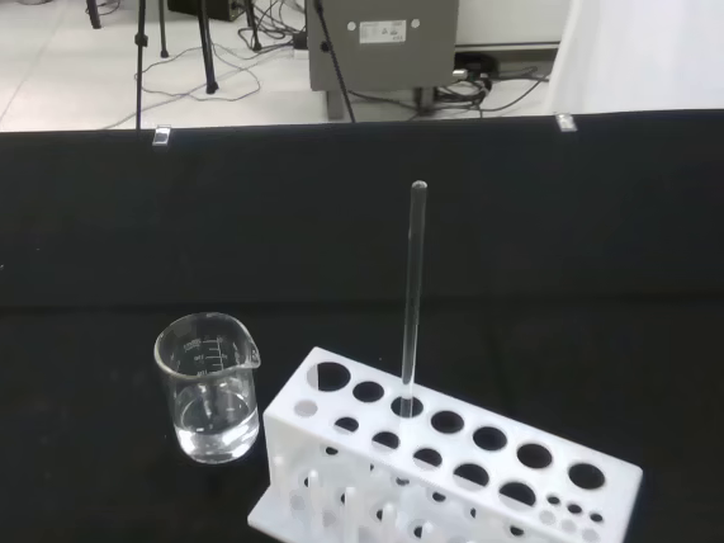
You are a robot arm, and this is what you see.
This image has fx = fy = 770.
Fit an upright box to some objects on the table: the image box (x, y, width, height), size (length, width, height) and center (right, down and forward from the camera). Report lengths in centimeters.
- glass beaker: [155, 313, 105, 151], [7.1, 6.8, 9.9], [-11.2, 8.9, 57.4] cm

